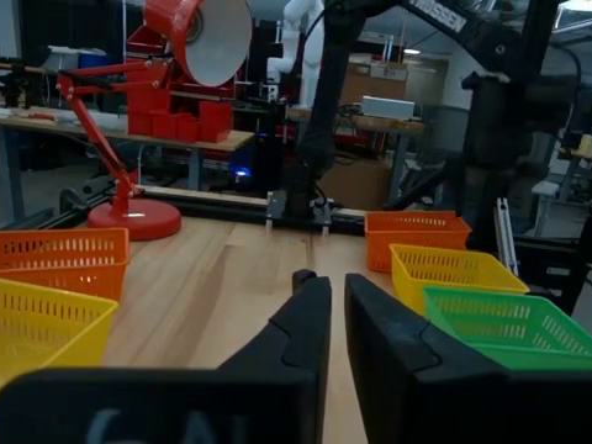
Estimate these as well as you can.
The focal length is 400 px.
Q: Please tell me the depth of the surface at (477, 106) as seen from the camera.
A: About 59.4 cm.
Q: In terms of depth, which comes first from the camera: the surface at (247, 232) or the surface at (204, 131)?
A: The surface at (247, 232).
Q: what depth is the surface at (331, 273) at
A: About 60.9 cm.
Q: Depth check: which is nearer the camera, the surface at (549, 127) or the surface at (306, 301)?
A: The surface at (306, 301).
